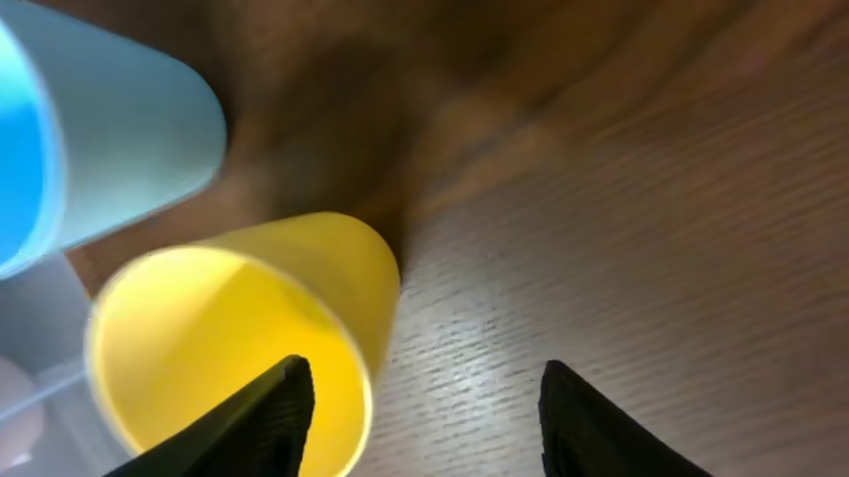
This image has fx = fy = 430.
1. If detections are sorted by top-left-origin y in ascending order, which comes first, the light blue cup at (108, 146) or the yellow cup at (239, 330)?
the light blue cup
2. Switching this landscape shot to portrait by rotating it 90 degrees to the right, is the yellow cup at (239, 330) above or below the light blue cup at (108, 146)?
below
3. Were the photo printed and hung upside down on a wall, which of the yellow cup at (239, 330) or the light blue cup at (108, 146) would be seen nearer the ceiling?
the yellow cup
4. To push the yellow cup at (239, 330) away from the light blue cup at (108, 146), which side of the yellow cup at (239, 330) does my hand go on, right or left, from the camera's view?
left
